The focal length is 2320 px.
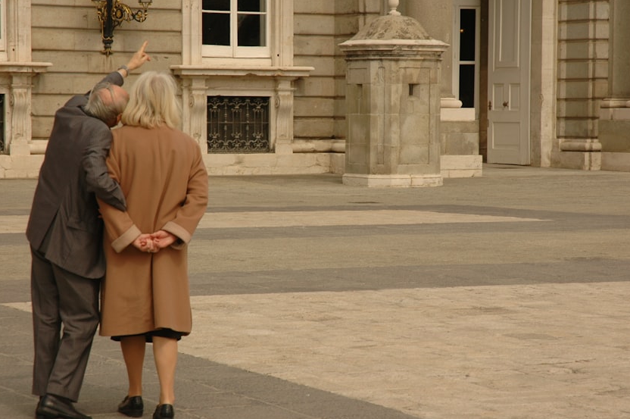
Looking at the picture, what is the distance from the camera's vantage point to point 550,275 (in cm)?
1726

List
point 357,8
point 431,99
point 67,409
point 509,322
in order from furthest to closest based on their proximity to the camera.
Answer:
point 357,8 > point 431,99 > point 509,322 > point 67,409

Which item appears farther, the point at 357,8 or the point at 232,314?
the point at 357,8

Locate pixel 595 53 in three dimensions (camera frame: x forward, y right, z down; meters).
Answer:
(41.44, 5.02, -2.79)

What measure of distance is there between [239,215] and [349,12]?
15.6 m

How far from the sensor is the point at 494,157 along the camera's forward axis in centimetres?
4501

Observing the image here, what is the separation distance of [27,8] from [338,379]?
26624 mm

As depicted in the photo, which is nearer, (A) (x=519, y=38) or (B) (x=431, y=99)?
(B) (x=431, y=99)

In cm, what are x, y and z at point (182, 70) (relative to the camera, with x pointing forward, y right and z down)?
(3830, -218, -229)

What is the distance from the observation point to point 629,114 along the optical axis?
40100mm

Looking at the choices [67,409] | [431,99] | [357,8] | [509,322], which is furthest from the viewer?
[357,8]

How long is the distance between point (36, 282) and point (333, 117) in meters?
31.6

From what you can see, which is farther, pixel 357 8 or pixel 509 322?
pixel 357 8

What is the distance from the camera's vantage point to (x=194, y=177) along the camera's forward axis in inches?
379

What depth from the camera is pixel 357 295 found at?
15.4 m

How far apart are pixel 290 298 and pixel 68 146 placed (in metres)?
5.56

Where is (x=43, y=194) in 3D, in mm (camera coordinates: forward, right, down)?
(9704, -1136, -63)

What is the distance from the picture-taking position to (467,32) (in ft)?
150

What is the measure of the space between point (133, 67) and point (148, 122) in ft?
2.97

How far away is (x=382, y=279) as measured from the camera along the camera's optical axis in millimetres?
16745

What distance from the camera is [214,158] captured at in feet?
129

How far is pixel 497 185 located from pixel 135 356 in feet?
83.0

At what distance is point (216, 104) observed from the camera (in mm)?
39615
